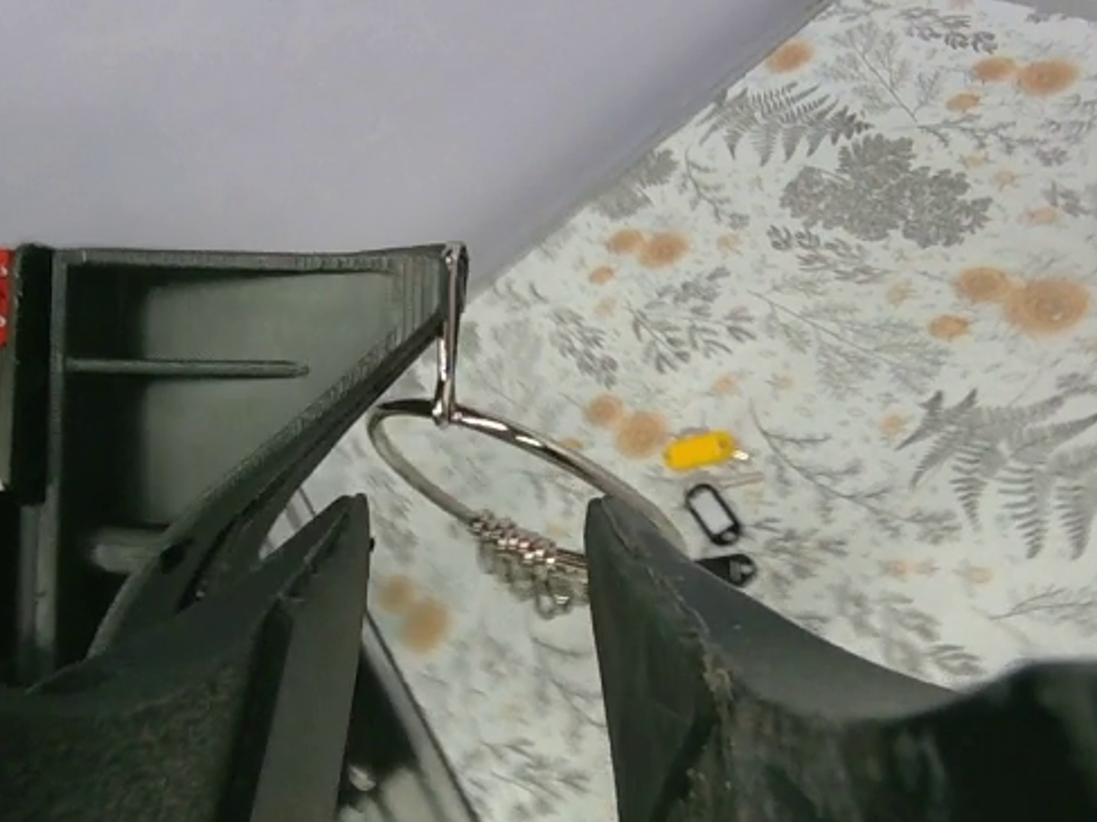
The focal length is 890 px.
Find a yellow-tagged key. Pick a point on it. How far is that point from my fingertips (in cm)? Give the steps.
Where the fingertips would meet: pixel (479, 514), depth ≈ 14.9 cm
Yellow-tagged key: pixel (708, 449), depth ≈ 58.5 cm
Forward = object depth - fingertip depth = 58.5 - 14.9 = 43.6 cm
Right of the fingertips ≈ 15.0 cm
Down from the fingertips ≈ 1.1 cm
Distance = √(forward² + right² + down²) = √(43.6² + 15.0² + 1.1²) = 46.1 cm
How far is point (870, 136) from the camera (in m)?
0.690
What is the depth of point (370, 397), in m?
0.187
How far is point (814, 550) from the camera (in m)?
0.517
